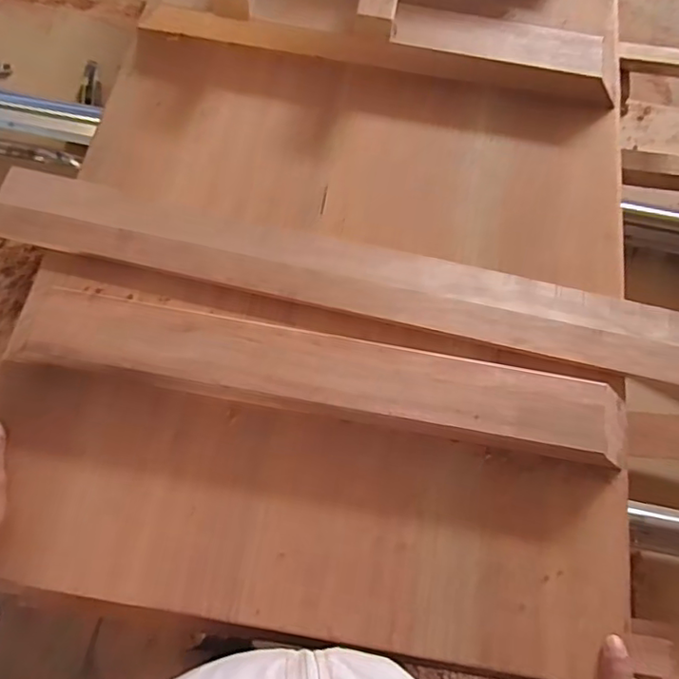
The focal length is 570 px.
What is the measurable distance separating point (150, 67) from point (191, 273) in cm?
31.0

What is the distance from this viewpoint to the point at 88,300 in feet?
1.820

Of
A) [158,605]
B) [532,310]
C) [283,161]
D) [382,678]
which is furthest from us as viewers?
[283,161]

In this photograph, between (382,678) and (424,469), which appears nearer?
(382,678)

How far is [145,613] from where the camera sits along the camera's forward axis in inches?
52.85

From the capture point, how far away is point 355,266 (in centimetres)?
62.3

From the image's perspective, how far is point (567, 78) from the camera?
703 millimetres

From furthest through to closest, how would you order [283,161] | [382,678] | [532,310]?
[283,161] > [532,310] > [382,678]

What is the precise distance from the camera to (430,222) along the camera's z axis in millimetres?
668

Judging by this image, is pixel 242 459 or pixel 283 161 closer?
pixel 242 459

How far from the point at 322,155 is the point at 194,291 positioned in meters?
0.234

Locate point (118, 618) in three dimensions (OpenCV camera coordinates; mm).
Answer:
(-515, 650, 1324)

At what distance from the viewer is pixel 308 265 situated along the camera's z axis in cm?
62.2

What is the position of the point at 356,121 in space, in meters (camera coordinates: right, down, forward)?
(0.021, -0.272, 0.712)

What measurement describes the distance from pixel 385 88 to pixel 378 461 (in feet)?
1.499

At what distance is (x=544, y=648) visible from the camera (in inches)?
20.11

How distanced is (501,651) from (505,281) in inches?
14.20

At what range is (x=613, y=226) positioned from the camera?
0.675 metres

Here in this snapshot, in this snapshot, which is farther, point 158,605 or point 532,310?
point 532,310

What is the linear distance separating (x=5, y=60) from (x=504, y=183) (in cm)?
90.6

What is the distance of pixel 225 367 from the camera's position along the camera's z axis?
0.551 metres

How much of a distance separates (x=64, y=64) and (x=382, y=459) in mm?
1006

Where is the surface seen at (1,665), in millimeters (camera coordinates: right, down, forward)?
(-710, 684, 1192)
